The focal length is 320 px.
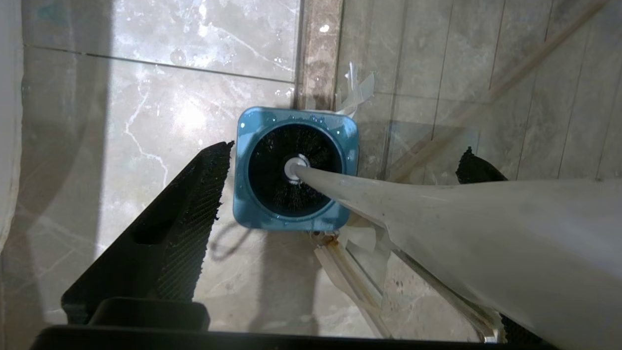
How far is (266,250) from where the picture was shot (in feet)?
1.43

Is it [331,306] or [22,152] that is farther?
[331,306]

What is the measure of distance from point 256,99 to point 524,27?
393mm

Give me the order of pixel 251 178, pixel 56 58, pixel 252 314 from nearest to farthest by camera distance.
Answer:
pixel 251 178 < pixel 56 58 < pixel 252 314

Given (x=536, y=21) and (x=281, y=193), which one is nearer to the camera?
(x=281, y=193)

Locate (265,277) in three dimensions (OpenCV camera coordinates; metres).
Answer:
(-0.064, 0.141, 0.439)

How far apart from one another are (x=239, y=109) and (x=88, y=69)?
16.6cm

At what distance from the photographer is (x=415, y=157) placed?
437 millimetres

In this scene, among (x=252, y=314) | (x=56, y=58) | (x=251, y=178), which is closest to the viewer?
(x=251, y=178)

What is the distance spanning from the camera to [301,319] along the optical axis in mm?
468

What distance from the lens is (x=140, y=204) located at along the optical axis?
379 millimetres

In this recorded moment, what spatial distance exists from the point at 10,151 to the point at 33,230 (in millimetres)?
90

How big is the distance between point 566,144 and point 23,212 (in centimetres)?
74.1

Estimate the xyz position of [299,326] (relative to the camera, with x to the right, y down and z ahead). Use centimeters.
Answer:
(-1.8, 22.4, 46.7)

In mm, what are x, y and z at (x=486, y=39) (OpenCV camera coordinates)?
(240, -185, 428)

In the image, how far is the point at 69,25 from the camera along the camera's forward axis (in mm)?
336

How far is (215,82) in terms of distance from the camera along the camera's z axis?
38.1cm

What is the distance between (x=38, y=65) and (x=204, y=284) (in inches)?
12.25

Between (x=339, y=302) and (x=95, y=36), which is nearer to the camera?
(x=95, y=36)

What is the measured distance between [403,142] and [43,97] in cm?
42.5

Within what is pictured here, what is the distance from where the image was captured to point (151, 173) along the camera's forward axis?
377mm

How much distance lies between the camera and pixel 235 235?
42.0 cm

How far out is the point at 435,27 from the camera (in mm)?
405
